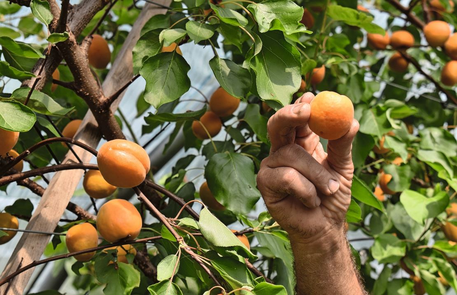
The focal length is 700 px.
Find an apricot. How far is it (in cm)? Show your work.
Position in the image: (123, 163)
Endpoints: (98, 151), (146, 173)
Apparent span = sqrt((146 - 98)**2 + (173 - 151)**2) = 53 px
Actual span ~ 5.0 cm
Depth = focal length * actual span / apparent span = 700 * 5.0 / 53 = 66.0 cm
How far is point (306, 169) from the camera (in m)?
0.657
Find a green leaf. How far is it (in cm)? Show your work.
Position in the image: (276, 68)
Endpoints: (273, 31), (280, 103)
Apparent span = sqrt((280 - 273)**2 + (103 - 31)**2) = 72 px
Actual span ~ 7.2 cm
Depth = focal length * actual span / apparent span = 700 * 7.2 / 72 = 70.0 cm
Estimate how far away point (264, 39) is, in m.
0.704
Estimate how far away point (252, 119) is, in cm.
86.2
